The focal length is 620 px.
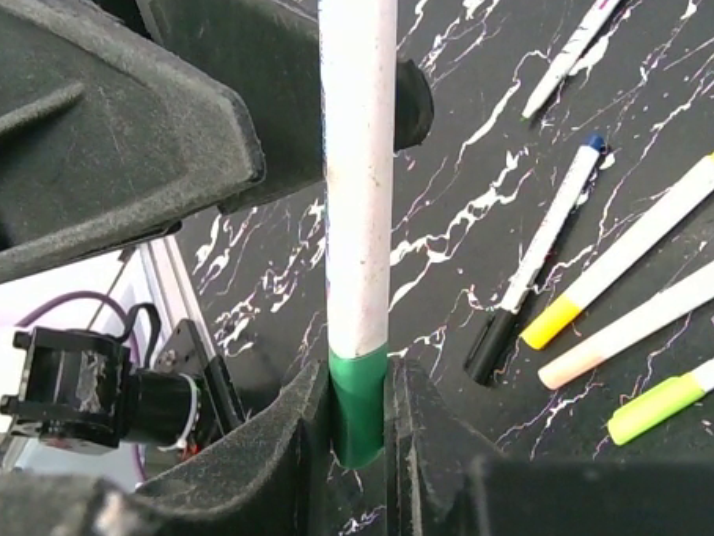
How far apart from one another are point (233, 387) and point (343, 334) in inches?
16.13

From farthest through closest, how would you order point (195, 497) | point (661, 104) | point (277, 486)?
point (661, 104)
point (277, 486)
point (195, 497)

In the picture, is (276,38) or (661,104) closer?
(276,38)

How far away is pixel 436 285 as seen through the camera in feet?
1.22

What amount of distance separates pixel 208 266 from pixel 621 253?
425 millimetres

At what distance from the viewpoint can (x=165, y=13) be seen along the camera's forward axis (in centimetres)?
16.1

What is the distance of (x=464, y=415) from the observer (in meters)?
0.33

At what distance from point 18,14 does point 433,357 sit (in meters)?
0.28

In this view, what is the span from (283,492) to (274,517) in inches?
0.43

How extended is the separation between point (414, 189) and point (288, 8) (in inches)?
10.97

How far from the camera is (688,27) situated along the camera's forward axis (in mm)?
298

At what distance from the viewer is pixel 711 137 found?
271 millimetres

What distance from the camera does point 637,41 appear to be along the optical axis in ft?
1.04

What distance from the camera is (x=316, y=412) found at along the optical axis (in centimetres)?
10.9

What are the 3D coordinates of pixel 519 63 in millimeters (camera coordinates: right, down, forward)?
(99, -124, 376)

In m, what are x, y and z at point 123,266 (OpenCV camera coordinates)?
(-0.289, -0.001, 0.785)

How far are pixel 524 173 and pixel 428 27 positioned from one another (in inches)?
6.73

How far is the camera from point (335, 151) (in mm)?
108

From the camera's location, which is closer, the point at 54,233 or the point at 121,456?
the point at 54,233

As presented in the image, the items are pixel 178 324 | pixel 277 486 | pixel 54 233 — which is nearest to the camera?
pixel 277 486

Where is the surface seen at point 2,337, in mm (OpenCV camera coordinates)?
(-244, 48, 437)

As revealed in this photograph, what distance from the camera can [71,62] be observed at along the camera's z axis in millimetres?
106

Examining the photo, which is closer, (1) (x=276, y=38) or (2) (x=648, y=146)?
(1) (x=276, y=38)
